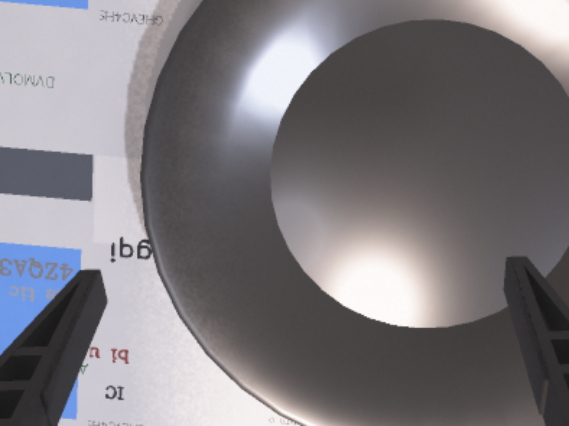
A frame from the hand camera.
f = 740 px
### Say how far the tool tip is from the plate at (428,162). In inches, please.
6.3 inches

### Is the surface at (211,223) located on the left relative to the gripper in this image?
Yes

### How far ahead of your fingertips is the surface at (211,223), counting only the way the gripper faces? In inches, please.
5.1 inches

